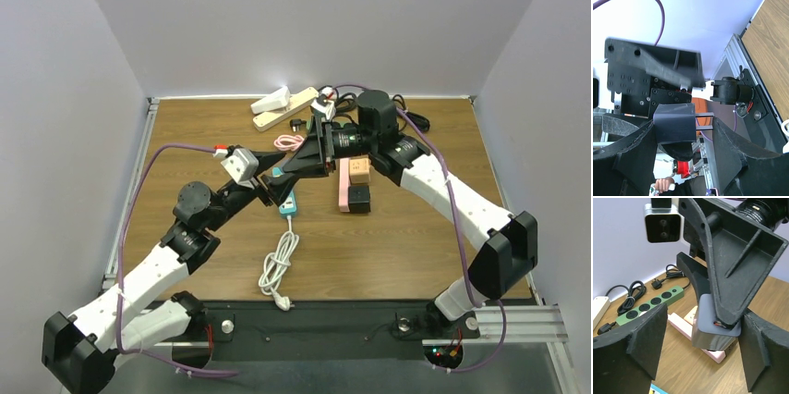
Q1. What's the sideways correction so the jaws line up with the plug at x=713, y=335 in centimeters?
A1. Right 1 cm

